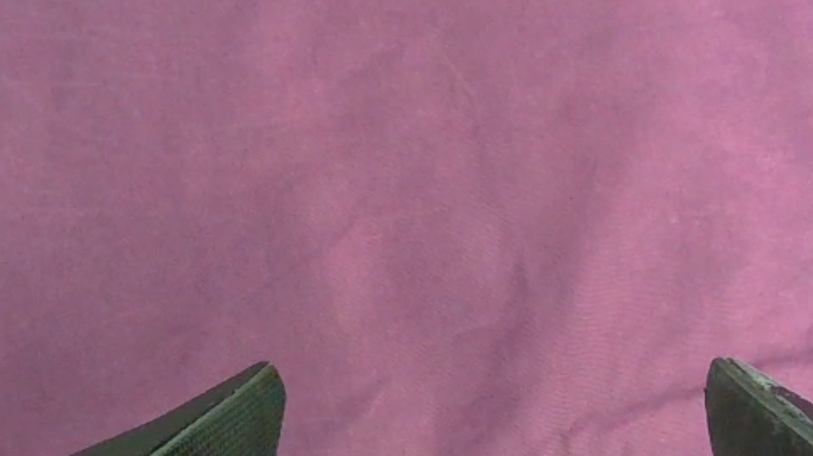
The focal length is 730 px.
Q1. Tell me how far into the scene the cloth near (484, 147) sits, measured from the camera. Say it as you would aloud.
A1. Twenty-seven centimetres

Q2. Are the gripper and the cloth near (484, 147) aligned to within 3 centimetres? Reply YES or NO.
A2. NO

